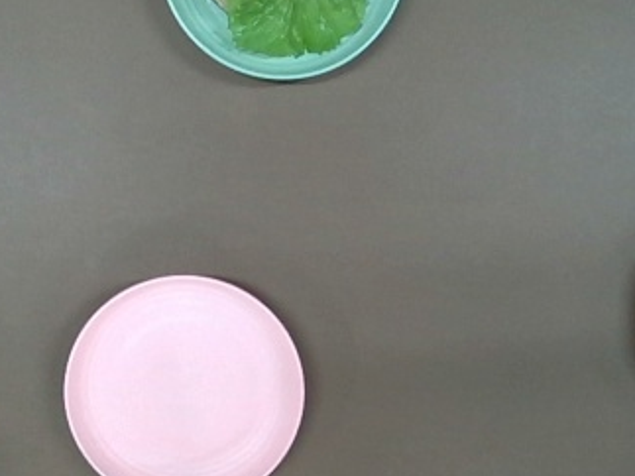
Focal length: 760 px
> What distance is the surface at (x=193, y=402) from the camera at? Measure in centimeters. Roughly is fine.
It's about 64 cm away.
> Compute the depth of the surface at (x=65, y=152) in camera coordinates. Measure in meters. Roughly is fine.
About 0.62 m.
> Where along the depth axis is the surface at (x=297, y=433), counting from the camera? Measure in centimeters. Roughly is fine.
Around 66 cm.
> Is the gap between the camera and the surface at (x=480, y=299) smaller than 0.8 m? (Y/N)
Y
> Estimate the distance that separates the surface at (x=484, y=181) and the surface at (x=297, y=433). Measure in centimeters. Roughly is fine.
Close to 27 cm.
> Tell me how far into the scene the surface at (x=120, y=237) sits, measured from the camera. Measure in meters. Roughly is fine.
Depth: 0.63 m.
